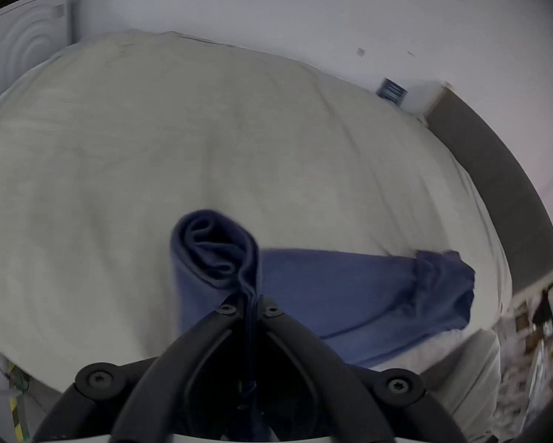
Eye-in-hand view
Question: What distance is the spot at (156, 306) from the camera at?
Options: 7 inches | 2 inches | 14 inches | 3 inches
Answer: 7 inches

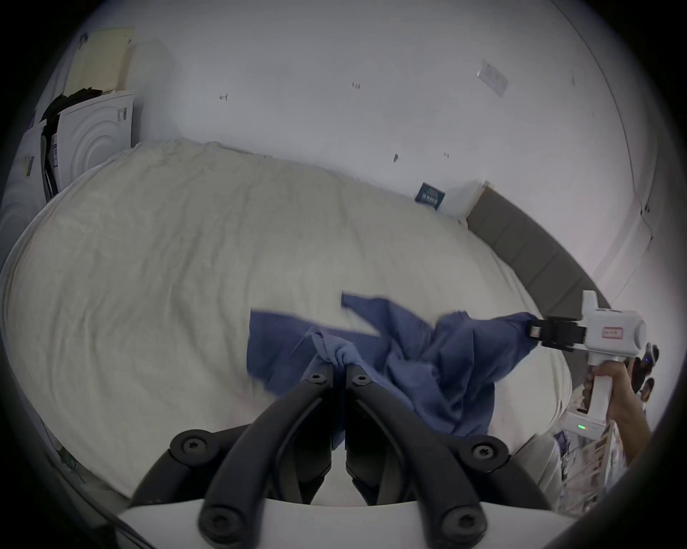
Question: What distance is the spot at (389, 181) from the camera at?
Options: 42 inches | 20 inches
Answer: 42 inches

